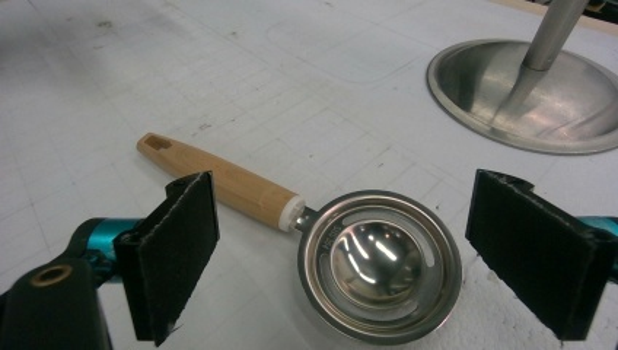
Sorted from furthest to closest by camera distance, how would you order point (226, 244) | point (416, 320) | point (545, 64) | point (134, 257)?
point (545, 64)
point (226, 244)
point (416, 320)
point (134, 257)

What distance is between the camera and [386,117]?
0.747 feet

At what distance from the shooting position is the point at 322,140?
0.215 meters

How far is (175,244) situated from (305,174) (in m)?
0.127

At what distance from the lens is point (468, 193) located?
181mm

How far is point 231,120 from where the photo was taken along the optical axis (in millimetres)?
233

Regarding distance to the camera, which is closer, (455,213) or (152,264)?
(152,264)

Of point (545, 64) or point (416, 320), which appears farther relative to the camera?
point (545, 64)

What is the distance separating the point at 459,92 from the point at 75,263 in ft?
0.824

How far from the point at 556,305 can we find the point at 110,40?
16.05 inches

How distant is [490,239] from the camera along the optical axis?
0.088m

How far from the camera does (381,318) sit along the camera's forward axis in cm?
13.3

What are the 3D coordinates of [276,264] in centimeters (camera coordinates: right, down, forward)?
(-1.6, 4.5, 15.8)

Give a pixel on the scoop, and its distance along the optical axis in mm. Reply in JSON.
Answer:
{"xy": [365, 255], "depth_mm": 150}

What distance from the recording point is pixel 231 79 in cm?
26.9

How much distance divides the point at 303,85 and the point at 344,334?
0.191 m

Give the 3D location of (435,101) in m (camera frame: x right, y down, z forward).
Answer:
(0.095, -0.055, 0.238)

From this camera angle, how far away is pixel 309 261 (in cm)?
14.4
